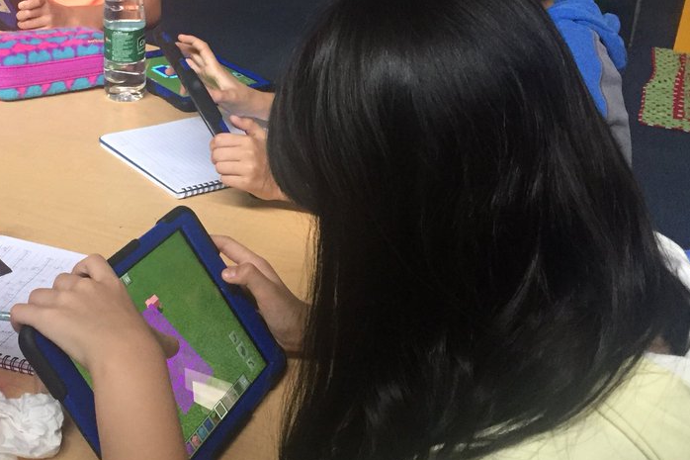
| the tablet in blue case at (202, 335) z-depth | 1.31 metres. |
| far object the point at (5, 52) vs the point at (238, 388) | The point at (5, 52). |
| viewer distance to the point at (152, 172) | 1.69 metres. |
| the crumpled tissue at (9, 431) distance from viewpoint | 1.24 metres. |
